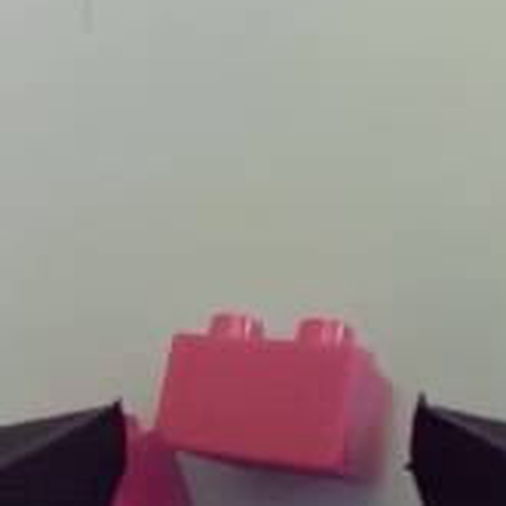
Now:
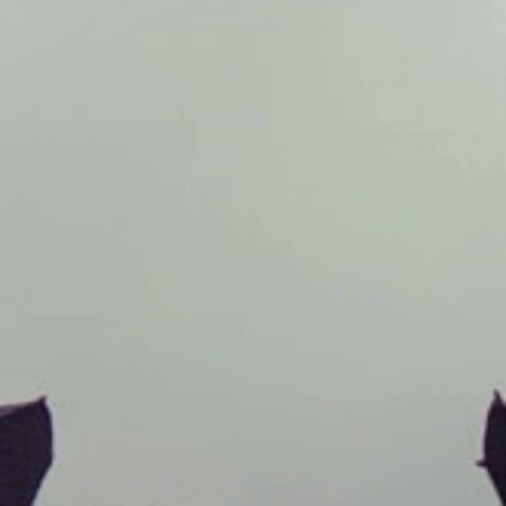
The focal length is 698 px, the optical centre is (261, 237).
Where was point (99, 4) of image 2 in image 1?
out of view
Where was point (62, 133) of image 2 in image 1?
out of view
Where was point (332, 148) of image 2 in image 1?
out of view
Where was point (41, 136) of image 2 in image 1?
out of view
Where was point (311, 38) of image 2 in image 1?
out of view
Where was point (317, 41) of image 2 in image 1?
out of view
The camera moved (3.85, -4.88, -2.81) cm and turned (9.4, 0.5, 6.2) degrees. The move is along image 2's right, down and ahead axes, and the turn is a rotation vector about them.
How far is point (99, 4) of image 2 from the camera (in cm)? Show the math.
Same point in image 1: out of view, so can't triangulate
Depth: about 21.7 cm
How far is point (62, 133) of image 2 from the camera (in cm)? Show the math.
Same point in image 1: out of view, so can't triangulate
Depth: about 20.6 cm
